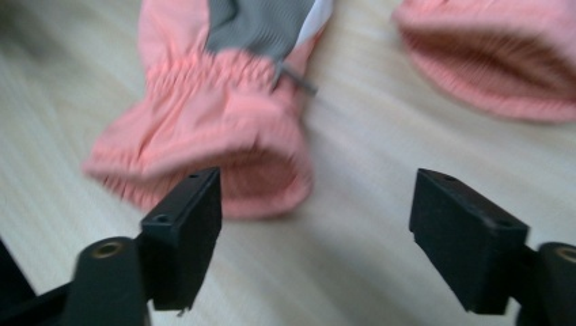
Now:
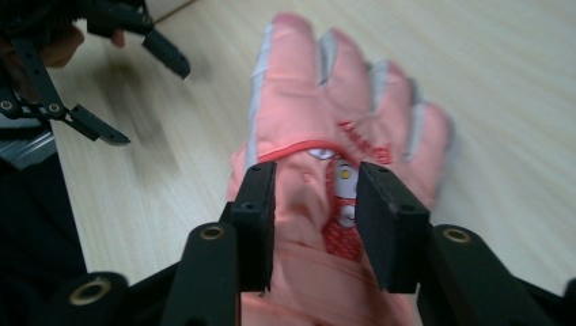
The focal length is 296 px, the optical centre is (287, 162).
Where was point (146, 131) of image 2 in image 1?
[28, 49]
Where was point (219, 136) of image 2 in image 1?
[114, 30]
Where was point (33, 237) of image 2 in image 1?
out of view
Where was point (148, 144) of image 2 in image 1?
[34, 60]
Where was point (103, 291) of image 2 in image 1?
on the gripper
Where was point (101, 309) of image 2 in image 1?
on the gripper
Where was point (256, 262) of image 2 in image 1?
on the gripper
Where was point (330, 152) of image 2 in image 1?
out of view
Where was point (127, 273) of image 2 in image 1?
[31, 178]
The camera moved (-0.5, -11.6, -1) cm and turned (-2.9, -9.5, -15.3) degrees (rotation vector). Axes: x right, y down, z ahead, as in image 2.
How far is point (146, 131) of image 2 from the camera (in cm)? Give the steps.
In image 1: (28, 49)
Lens distortion: small
With the camera's turn undone = (28, 49) rotated by (2.9, 9.5, 15.3) degrees = (135, -8)
Disparity in y = -8 - 131 = -139 px
Pixels from centre = -8 - 162 = -170 px
Depth = (focal length * move down - pixels from centre * move ahead) / disparity = (296 * (-11.6) - (-170) * (-1)) / (-139) = (-3433.6 - 170) / (-139) = -3603.6 / (-139) = 25.9 cm
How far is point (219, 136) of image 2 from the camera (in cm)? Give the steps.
In image 1: (114, 30)
Lens distortion: small
With the camera's turn undone = (114, 30) rotated by (2.9, 9.5, 15.3) degrees = (210, -12)
Disparity in y = -12 - 136 = -148 px
Pixels from centre = -12 - 162 = -174 px
Depth = (focal length * move down - pixels from centre * move ahead) / disparity = (296 * (-11.6) - (-174) * (-1)) / (-148) = (-3433.6 - 174) / (-148) = -3607.6 / (-148) = 24.4 cm
